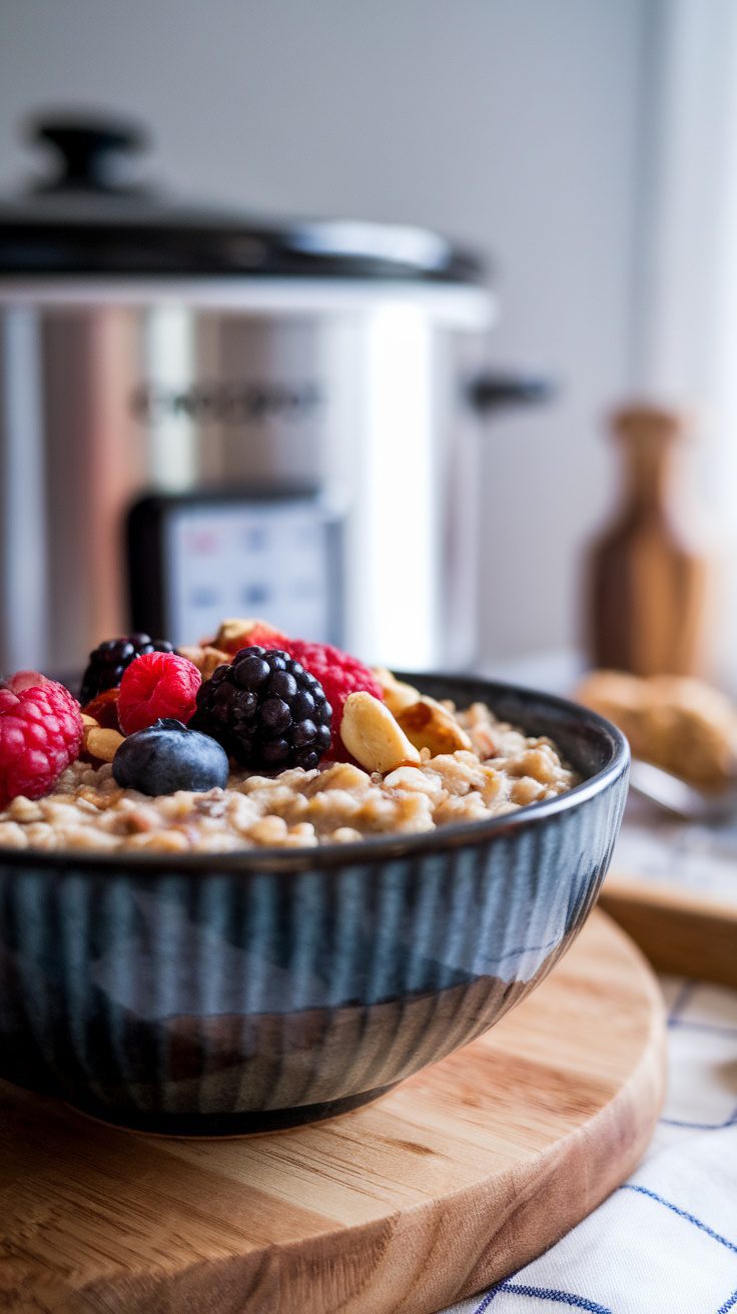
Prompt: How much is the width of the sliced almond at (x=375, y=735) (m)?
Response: 0.009

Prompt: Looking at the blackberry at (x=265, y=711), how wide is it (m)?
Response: 0.020

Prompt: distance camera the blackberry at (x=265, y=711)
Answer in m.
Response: 0.316

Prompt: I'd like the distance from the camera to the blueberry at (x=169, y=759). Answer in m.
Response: 0.305

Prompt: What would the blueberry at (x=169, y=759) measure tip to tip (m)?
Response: 0.018

